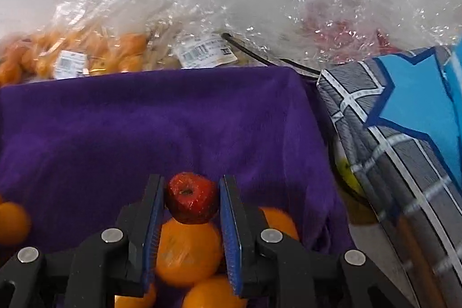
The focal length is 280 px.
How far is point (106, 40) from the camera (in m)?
0.306
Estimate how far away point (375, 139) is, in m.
0.148
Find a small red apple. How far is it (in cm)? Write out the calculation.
Pixel: (191, 197)
Opposite edges: (191, 224), (193, 173)
Apparent size = √((193 - 191)² + (224 - 173)²) = 51 px
Physical size ≈ 2.2 cm
Distance from the camera = focal length × physical size / apparent size = 280 × 2.2 / 51 = 12.1 cm
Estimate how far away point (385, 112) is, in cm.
16.0
